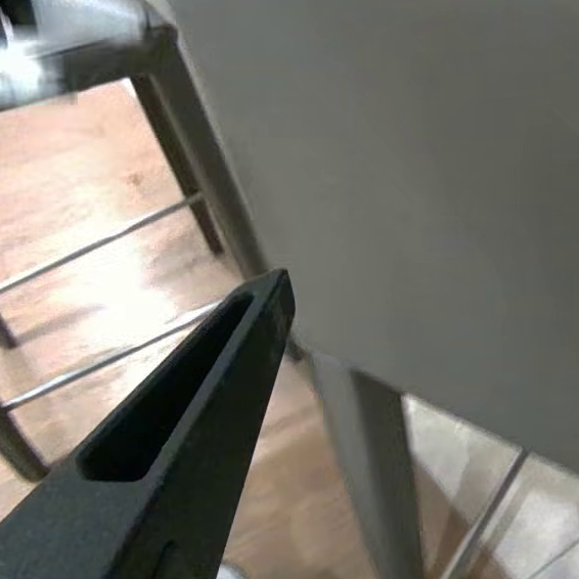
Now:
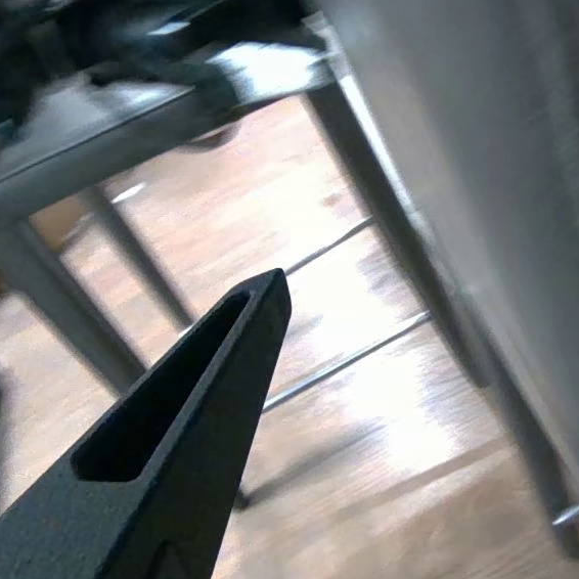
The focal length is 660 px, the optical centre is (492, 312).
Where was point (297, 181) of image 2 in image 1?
[93, 155]
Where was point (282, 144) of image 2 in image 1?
[71, 115]
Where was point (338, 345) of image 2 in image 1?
[147, 320]
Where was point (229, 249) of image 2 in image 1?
[13, 218]
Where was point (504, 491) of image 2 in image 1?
[319, 448]
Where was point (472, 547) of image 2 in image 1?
[289, 496]
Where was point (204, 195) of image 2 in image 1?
out of view
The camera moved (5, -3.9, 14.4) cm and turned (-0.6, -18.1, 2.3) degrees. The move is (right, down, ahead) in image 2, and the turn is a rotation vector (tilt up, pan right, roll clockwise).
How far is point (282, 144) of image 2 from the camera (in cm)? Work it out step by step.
Same point in image 1: (71, 115)
Lens distortion: too large to triangulate
Estimated depth ≈ 191.5 cm
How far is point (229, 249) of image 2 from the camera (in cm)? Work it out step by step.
Same point in image 1: (13, 218)
Lens distortion: too large to triangulate
Estimated depth ≈ 156.3 cm
